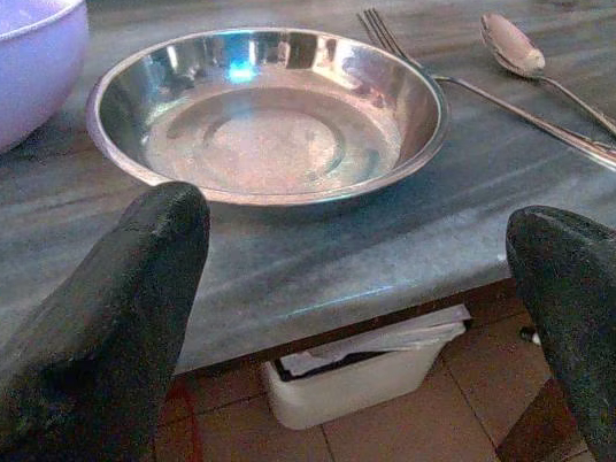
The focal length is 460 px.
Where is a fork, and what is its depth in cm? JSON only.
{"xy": [610, 156], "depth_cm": 23.5}
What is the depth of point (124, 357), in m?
0.061
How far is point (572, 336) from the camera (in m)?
0.077
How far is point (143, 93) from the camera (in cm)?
21.7
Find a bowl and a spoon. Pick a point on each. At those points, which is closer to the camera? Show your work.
Bowl: pixel (272, 116), depth: about 23.9 cm
Spoon: pixel (513, 48), depth: about 31.4 cm
Comparison: 23.9 < 31.4
Answer: bowl
